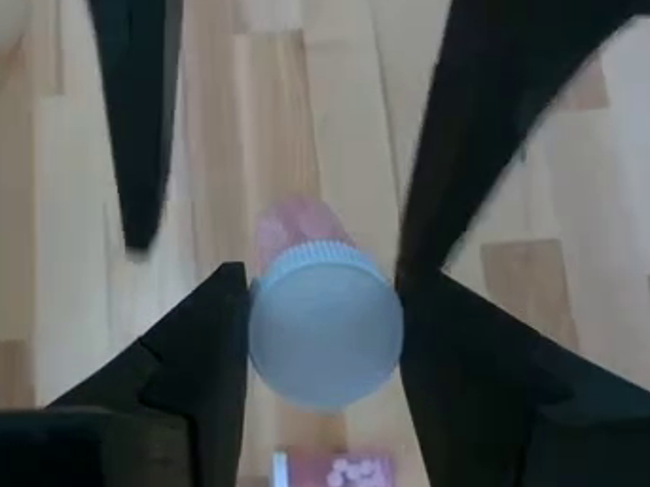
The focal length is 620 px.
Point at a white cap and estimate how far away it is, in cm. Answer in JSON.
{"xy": [326, 326], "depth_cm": 9.9}
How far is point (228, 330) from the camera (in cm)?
8.0
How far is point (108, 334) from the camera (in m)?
0.357
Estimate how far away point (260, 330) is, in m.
0.099
